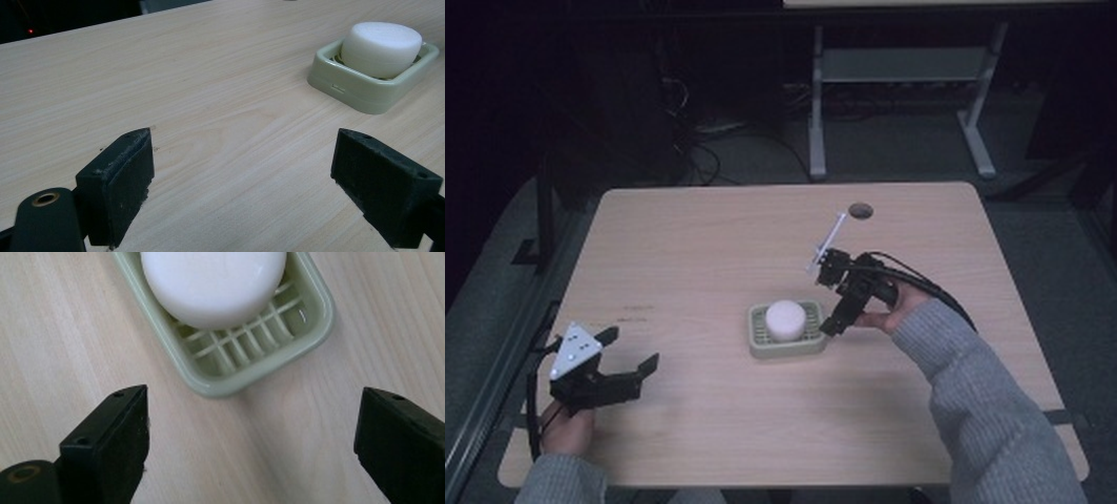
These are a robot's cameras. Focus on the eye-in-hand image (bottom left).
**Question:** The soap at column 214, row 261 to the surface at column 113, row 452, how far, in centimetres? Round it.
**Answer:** About 9 centimetres.

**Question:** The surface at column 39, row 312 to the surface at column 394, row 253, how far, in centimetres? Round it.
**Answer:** About 22 centimetres.

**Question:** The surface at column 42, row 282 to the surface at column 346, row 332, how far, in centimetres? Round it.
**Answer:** About 19 centimetres.

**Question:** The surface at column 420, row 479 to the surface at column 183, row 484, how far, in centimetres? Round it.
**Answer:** About 14 centimetres.

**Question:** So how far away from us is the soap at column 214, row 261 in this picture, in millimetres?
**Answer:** Close to 130 millimetres.

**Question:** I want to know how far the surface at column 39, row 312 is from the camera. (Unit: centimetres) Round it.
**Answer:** Looks like 19 centimetres.

